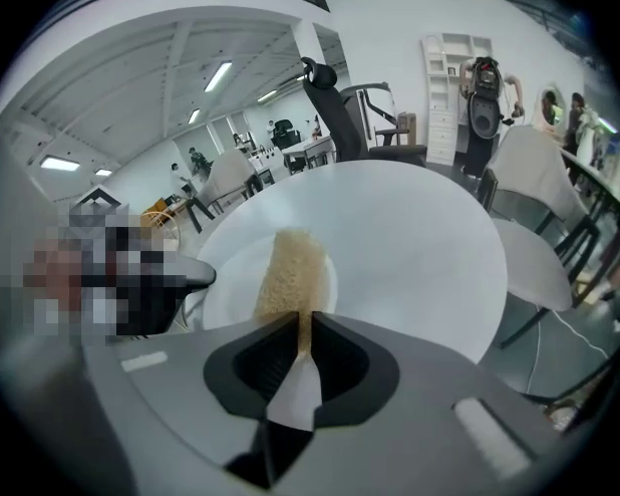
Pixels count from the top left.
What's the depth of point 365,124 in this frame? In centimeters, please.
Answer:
approximately 125.4 cm
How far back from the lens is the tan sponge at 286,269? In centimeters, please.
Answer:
approximately 12.1 cm
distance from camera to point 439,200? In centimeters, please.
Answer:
approximately 18.4 cm
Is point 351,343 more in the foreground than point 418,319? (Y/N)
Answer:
Y
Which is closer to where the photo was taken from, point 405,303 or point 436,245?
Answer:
point 405,303
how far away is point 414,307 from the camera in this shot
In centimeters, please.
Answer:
approximately 11.4 cm
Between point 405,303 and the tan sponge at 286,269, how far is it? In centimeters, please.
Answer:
approximately 10.9 cm
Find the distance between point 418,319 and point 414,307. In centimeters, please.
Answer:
approximately 1.1 cm
